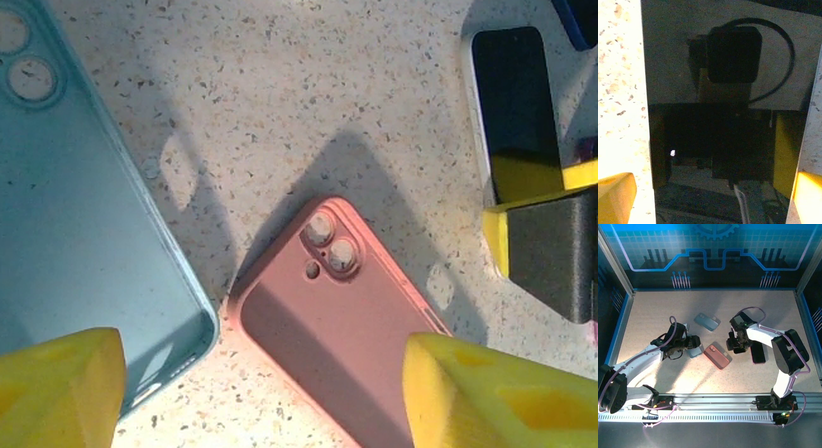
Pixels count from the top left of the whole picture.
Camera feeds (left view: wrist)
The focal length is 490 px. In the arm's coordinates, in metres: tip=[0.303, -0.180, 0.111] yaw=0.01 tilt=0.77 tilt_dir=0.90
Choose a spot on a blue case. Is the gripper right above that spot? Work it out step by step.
Blue case: pixel (3, 216)
Going straight down, the gripper lands at: (122, 294)
Error right in the picture ~ -0.040 m
Error up in the picture ~ 0.027 m
Picture right, in the arm's axes = (cos(yaw), sin(yaw)) = (cos(0.01), sin(0.01)) = (1.000, 0.010)
Picture up, in the arm's axes = (-sin(yaw), cos(yaw)) = (-0.010, 1.000)
Move = error right * picture right + error up * picture up = -0.040 * (1.000, 0.010) + 0.027 * (-0.010, 1.000) = (-0.040, 0.027) m
Target = tip + move = (0.303, -0.180) + (-0.040, 0.027) = (0.263, -0.153) m
Length of the move = sqrt((-0.040)**2 + 0.027**2) = 0.048 m
Lined up (within 0.02 m)? 0.048 >= 0.02, so no
